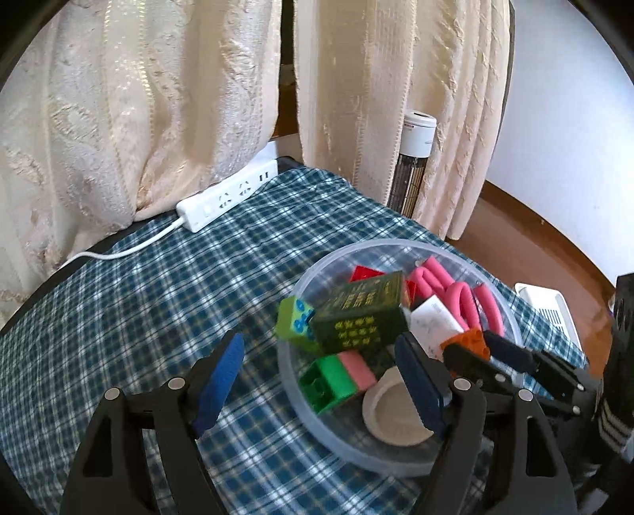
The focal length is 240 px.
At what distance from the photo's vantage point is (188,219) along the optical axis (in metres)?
0.30

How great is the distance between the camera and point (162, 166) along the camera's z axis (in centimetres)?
31.5

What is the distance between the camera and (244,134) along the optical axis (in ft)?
0.91

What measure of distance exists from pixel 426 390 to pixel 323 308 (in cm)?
11.4

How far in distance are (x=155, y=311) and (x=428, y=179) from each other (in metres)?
0.84

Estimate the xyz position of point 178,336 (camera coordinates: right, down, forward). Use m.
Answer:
(-0.138, 0.068, 0.208)

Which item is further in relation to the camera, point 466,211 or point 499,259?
point 499,259

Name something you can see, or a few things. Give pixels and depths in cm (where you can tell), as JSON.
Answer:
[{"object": "orange brick", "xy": [468, 343]}, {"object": "dark green box", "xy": [363, 313], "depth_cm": 15.4}, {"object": "clear plastic bowl", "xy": [508, 316]}, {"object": "round lid", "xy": [396, 412], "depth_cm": 13.6}, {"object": "white power strip", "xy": [228, 200], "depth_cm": 34.4}]

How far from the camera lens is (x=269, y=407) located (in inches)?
6.61

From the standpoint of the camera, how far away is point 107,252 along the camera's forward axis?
0.946 feet

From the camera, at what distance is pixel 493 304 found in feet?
0.61

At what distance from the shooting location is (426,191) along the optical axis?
776mm

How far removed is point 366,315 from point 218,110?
282 millimetres

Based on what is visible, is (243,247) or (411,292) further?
(243,247)

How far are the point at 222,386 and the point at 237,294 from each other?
16.8 cm

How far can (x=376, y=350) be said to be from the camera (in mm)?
173

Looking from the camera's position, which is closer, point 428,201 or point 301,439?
point 301,439

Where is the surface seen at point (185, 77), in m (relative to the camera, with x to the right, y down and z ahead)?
(-0.202, -0.291, 0.246)
